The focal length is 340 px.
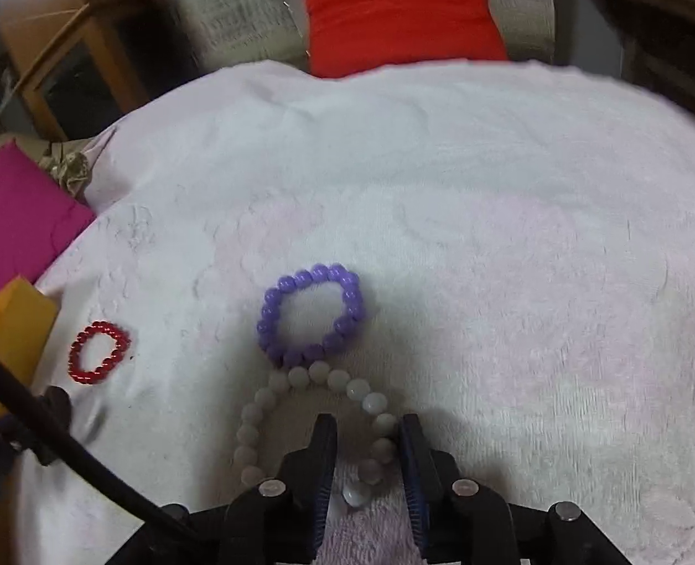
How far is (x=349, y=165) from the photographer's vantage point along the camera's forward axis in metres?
0.25

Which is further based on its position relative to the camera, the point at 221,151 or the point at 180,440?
the point at 221,151

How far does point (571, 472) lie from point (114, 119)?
1.13 metres

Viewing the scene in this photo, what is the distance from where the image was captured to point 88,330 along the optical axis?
0.737ft

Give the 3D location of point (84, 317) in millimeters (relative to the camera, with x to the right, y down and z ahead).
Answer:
(-240, 21, 242)

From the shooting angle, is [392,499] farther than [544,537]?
Yes

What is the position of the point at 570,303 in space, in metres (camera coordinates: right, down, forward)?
(0.101, 0.006, 0.131)

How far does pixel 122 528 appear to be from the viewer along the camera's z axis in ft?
0.38

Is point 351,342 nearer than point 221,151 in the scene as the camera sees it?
Yes

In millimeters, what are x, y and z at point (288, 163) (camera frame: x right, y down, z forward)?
(-52, -106, 285)

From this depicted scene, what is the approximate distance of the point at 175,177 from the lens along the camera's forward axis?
38.6 centimetres

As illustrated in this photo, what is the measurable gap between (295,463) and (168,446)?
0.10m

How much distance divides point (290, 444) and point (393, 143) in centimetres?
23.2

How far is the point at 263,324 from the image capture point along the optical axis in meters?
0.17

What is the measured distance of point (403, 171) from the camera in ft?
0.73

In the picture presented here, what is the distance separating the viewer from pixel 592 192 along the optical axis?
17.2 cm

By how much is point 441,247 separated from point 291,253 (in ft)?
0.28

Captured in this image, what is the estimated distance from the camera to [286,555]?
59 millimetres

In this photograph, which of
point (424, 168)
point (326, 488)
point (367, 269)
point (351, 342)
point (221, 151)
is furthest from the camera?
point (221, 151)

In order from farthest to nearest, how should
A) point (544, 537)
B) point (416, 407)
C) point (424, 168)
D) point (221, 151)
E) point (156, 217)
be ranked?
1. point (221, 151)
2. point (156, 217)
3. point (424, 168)
4. point (416, 407)
5. point (544, 537)

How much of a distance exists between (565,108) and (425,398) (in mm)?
337

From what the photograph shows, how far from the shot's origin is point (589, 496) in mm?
81

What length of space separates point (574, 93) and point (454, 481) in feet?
1.47
